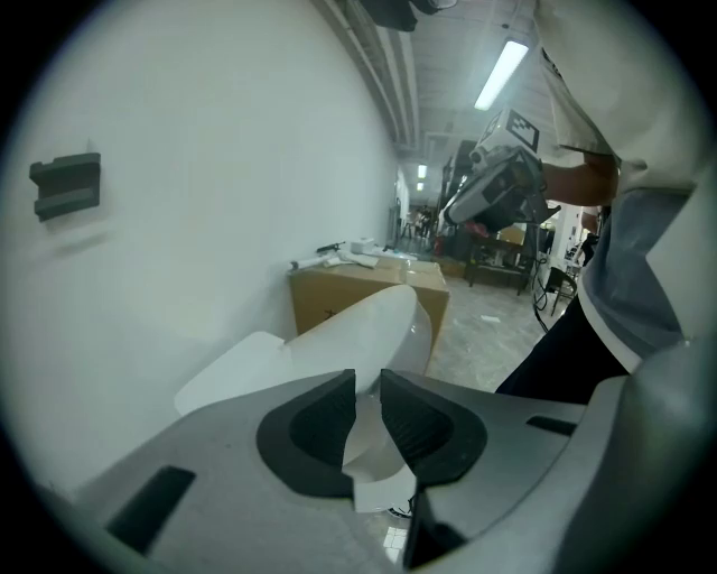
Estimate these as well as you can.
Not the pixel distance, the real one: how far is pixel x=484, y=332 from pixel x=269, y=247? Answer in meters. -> 1.900 m
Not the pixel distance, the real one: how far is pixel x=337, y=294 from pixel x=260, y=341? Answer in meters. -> 0.398 m
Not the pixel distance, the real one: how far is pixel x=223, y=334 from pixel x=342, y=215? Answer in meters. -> 1.217 m
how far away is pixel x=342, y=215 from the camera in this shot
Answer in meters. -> 1.375 m
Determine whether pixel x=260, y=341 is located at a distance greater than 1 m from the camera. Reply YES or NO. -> NO
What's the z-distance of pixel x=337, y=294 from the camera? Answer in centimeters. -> 80.8 cm
